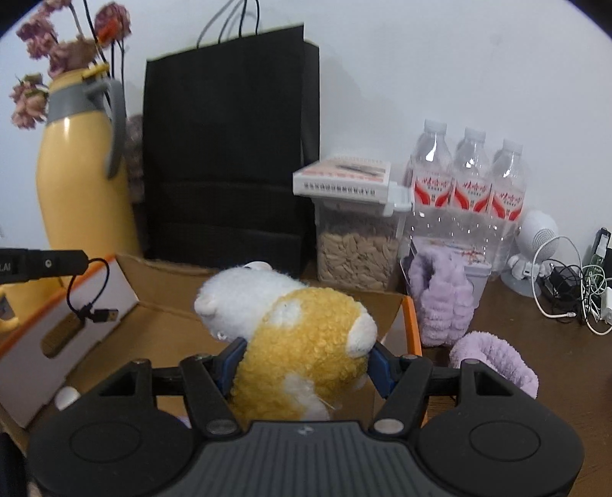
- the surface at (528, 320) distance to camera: 30.8 centimeters
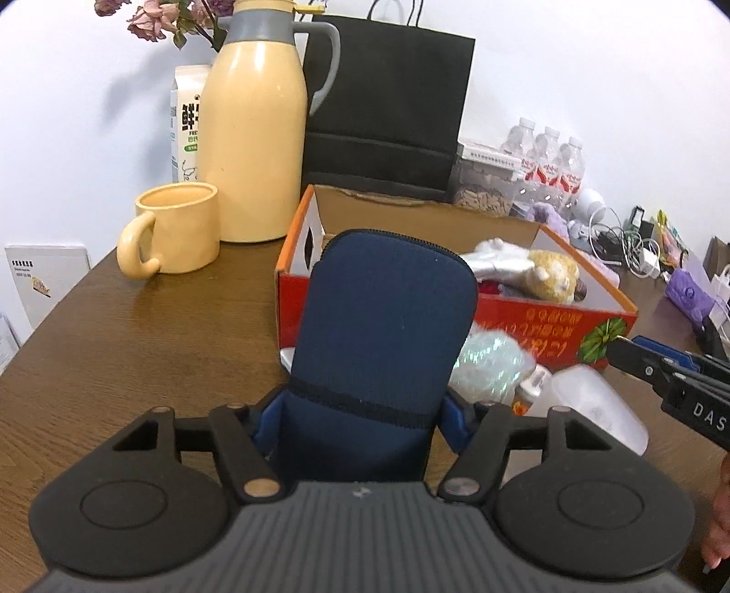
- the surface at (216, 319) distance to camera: 27.5 centimeters
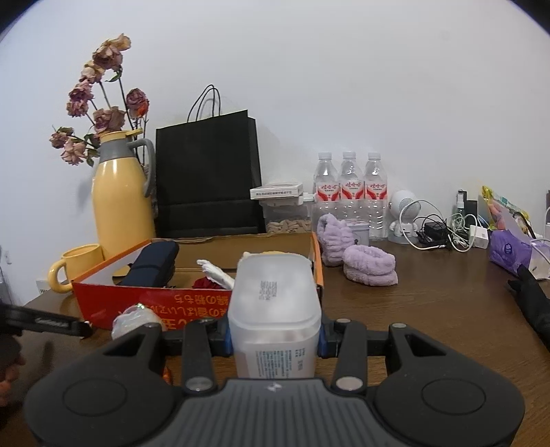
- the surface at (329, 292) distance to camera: 37.3 centimeters
